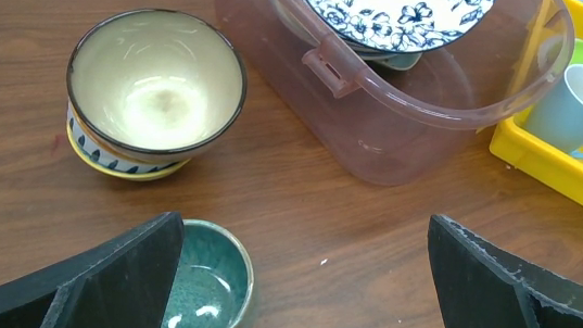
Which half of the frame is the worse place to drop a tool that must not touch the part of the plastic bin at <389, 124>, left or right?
right
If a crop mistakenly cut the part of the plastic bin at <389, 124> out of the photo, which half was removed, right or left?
right
